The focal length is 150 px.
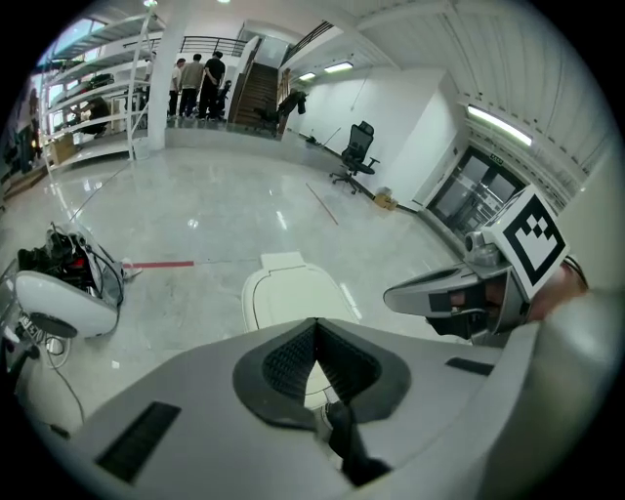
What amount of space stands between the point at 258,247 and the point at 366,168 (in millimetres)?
2205

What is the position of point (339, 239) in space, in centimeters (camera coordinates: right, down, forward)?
(21.9, -8.1, 120.4)

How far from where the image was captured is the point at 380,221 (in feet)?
6.358

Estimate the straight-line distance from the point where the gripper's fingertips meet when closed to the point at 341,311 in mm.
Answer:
208

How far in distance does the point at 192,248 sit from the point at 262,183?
3.483ft

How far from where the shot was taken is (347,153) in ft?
6.993

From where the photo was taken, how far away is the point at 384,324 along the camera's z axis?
30.44 inches

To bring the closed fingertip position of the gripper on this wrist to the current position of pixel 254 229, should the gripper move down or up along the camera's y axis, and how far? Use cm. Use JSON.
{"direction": "up", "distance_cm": 18.9}

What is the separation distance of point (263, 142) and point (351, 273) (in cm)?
243.8

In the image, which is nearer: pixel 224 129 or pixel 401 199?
pixel 224 129

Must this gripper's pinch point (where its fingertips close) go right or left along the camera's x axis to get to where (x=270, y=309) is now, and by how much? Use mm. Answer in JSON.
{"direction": "left", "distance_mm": 84}

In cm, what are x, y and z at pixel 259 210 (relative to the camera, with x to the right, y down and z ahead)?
(-41.6, -30.4, 108.5)

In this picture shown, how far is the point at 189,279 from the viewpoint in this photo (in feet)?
1.799

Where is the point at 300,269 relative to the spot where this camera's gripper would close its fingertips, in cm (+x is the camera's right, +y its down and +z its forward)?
(-3.7, -0.9, 22.3)

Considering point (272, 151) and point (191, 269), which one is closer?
point (191, 269)

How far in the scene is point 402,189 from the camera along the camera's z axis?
8.872 feet

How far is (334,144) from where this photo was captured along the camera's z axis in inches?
129.27

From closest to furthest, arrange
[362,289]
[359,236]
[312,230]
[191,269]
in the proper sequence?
1. [191,269]
2. [362,289]
3. [312,230]
4. [359,236]

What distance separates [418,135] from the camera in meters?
1.785

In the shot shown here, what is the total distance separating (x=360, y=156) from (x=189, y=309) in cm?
293.2

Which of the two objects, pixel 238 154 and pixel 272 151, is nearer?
pixel 238 154

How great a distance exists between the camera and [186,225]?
73.0 centimetres

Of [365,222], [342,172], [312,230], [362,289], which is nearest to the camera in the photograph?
[362,289]

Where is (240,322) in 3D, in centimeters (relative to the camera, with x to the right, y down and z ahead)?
(-29.4, 29.9, 52.9)

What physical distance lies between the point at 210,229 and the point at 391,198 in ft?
9.407

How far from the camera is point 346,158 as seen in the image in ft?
7.061

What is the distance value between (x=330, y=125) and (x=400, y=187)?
2.570 metres
